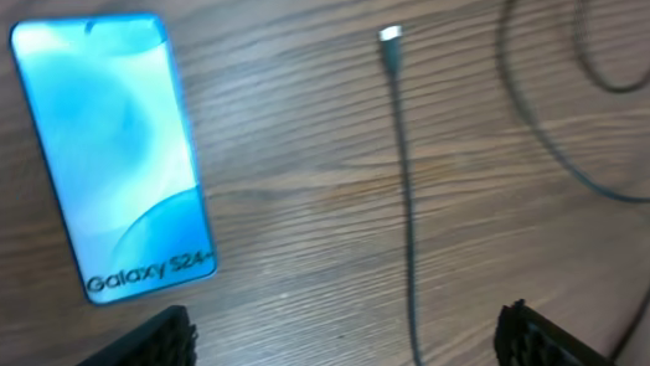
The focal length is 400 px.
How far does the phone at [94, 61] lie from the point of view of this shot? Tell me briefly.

From where the picture was taken, the phone at [94, 61] is about 21.4 centimeters away.

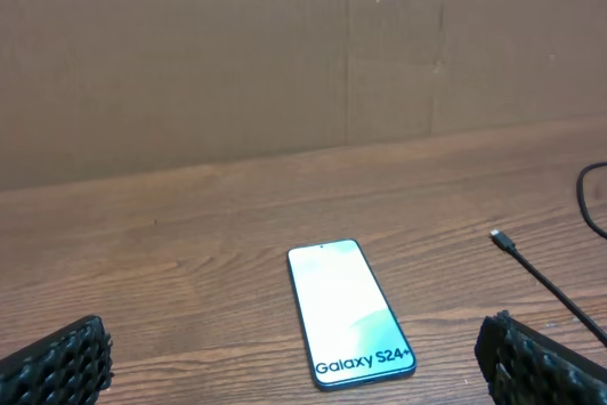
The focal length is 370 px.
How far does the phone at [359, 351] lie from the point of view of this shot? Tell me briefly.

From where the picture was taken, the phone at [359, 351] is about 27.5 centimeters away.

